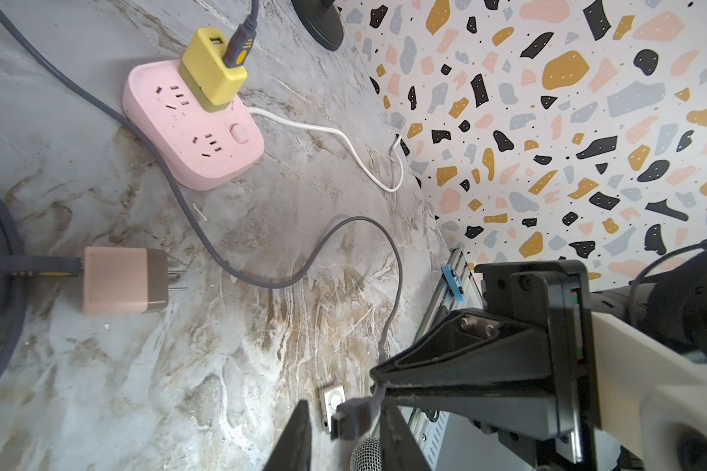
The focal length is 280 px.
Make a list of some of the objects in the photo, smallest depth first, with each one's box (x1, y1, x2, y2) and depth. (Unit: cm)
1. yellow charger: [179, 27, 247, 112]; 23.1 cm
2. pink power strip: [122, 60, 264, 190]; 24.0 cm
3. black round base: [292, 0, 343, 51]; 47.7 cm

